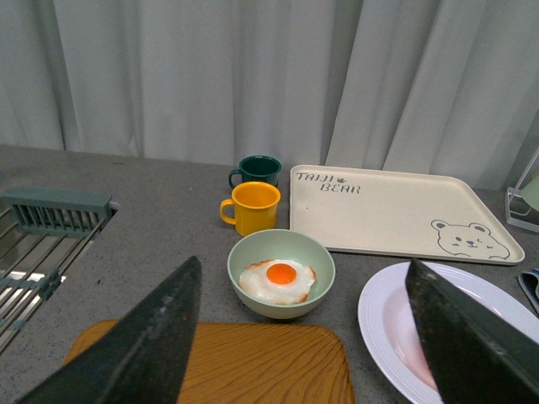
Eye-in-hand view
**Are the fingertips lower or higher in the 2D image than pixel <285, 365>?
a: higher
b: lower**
a: higher

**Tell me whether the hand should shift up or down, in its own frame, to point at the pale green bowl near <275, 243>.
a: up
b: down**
b: down

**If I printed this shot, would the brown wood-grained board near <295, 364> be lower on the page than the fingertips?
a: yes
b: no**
a: yes

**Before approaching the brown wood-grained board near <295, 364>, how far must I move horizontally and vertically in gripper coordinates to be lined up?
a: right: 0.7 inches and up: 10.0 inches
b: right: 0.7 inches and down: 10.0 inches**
b: right: 0.7 inches and down: 10.0 inches

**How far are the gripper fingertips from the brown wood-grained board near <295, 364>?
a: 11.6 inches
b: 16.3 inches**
a: 11.6 inches

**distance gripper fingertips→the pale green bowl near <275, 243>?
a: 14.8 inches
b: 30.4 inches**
a: 14.8 inches

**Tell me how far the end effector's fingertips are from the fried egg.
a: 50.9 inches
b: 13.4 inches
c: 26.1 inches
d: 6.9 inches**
b: 13.4 inches

